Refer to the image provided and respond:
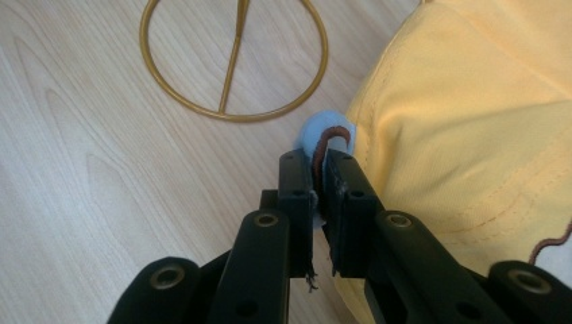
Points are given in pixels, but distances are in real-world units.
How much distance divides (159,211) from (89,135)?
76 millimetres

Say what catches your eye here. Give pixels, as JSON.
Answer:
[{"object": "yellow cap", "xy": [471, 135]}]

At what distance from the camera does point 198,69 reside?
0.793 feet

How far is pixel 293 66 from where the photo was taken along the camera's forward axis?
259 millimetres

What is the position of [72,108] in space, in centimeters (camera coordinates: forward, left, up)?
(21.5, 15.7, 3.9)

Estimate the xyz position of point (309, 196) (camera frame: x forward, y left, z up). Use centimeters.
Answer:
(8.0, -0.7, -1.0)

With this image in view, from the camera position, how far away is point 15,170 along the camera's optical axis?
0.197 metres

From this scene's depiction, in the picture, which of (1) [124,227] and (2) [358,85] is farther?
(2) [358,85]

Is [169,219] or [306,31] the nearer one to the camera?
[169,219]

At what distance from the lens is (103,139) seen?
213 millimetres

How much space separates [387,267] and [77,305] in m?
0.205

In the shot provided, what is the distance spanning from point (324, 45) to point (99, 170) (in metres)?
0.212

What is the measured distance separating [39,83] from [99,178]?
8.7 centimetres

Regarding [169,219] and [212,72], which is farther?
[212,72]

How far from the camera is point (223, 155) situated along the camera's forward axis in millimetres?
226

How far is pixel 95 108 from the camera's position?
0.218 metres

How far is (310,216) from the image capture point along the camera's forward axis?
81mm

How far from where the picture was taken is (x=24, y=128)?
0.205 m
